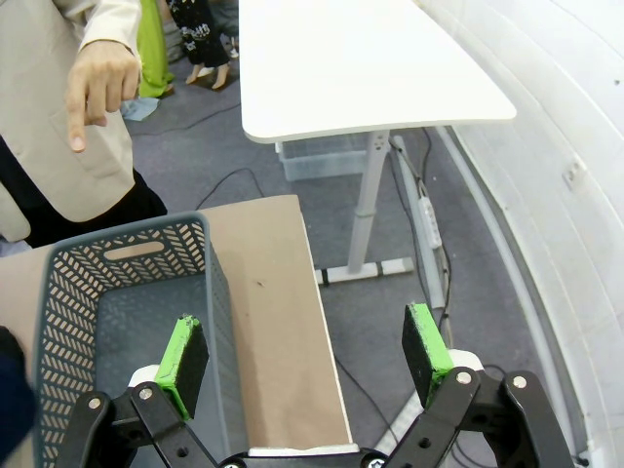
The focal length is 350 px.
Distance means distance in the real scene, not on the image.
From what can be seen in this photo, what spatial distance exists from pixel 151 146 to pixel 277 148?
31.78 inches

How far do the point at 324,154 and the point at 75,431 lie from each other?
163.8 centimetres

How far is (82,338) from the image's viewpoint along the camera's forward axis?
38.6 cm

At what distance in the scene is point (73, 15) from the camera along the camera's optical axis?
410 mm

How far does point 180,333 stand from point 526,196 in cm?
150.6

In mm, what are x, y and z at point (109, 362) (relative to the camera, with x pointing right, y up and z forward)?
(-270, -161, 401)

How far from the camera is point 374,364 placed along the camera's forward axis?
1.24 metres

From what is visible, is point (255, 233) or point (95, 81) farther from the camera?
point (255, 233)

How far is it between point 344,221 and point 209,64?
57.04 inches

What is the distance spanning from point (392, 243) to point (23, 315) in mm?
1358

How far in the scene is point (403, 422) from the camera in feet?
3.64

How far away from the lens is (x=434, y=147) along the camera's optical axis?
5.938 feet

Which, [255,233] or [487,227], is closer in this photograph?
[255,233]

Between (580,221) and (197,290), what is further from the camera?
(580,221)

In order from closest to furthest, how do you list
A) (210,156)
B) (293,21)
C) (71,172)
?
(71,172)
(293,21)
(210,156)

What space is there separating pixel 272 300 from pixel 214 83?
2075 mm

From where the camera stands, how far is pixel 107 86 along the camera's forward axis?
31.6 centimetres

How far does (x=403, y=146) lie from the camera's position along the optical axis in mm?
1810

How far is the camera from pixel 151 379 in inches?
3.86

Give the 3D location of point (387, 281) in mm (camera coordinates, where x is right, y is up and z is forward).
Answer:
(305, -162, 1419)

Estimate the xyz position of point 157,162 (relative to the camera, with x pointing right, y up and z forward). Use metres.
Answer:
(-0.856, 0.436, 1.808)

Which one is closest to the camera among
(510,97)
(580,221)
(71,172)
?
(71,172)

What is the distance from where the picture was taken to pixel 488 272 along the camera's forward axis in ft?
4.64
